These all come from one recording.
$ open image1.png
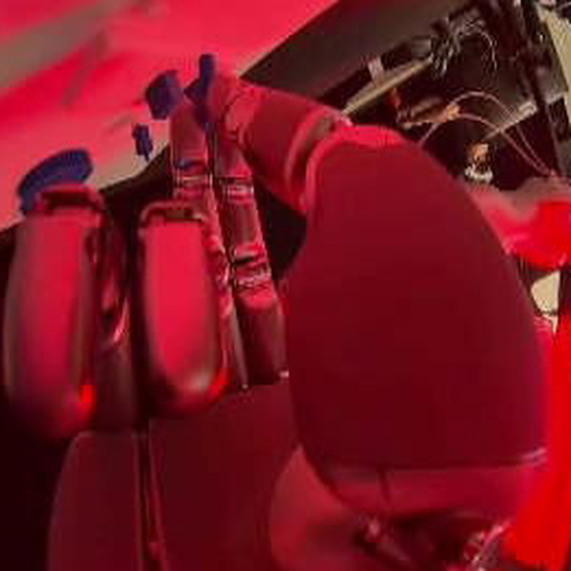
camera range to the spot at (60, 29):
3 inches
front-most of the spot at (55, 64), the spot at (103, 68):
the spot at (55, 64)
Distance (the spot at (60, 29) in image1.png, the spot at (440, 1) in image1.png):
20 inches
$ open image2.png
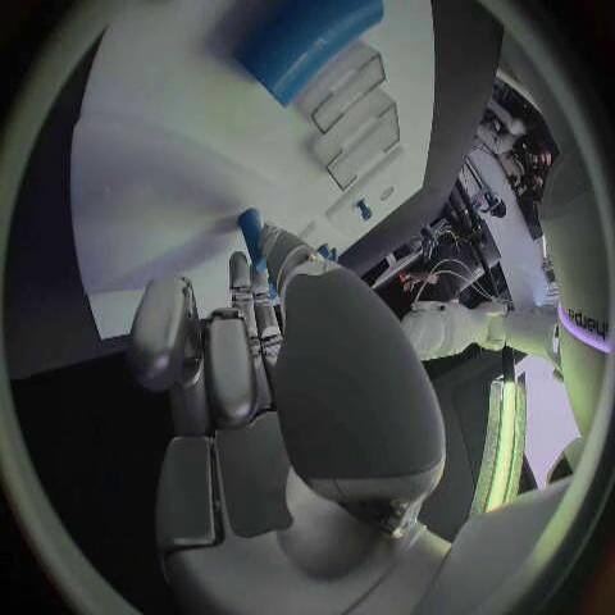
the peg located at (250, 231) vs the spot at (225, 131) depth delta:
2 inches
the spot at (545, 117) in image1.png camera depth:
17 inches
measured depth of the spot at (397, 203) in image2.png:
10 inches
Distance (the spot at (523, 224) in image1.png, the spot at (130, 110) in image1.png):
21 inches
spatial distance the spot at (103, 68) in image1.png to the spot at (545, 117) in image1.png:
29 inches
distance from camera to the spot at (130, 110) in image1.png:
7 inches
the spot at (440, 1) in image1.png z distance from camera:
13 inches
